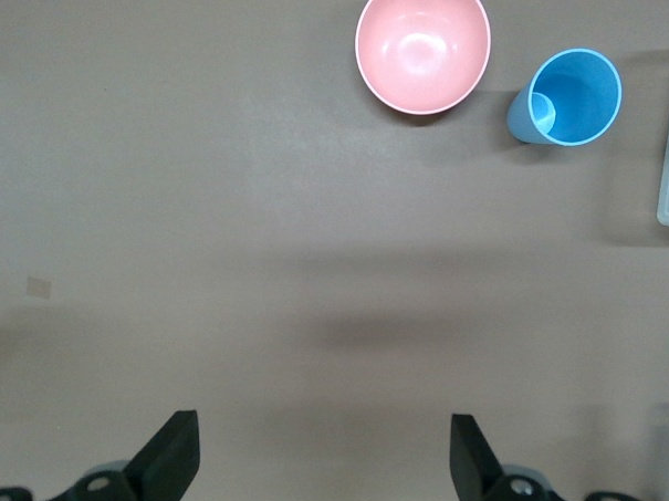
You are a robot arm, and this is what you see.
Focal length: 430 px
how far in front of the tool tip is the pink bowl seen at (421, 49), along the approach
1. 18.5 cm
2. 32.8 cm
2
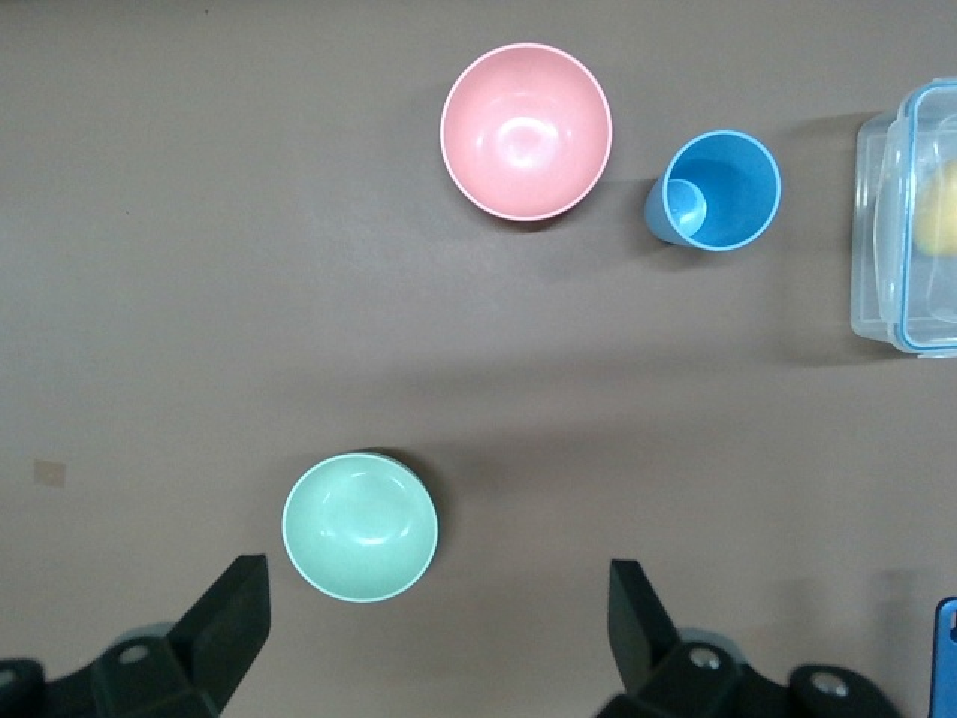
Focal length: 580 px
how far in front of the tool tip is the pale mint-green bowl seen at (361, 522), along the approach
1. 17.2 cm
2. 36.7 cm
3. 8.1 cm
2
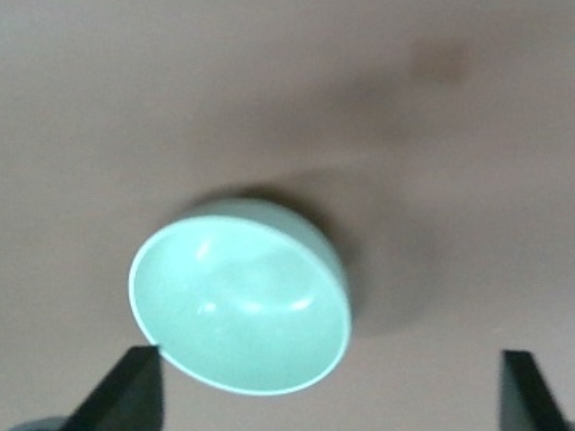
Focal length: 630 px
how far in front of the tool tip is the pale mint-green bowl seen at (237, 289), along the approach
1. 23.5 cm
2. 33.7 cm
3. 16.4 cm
1
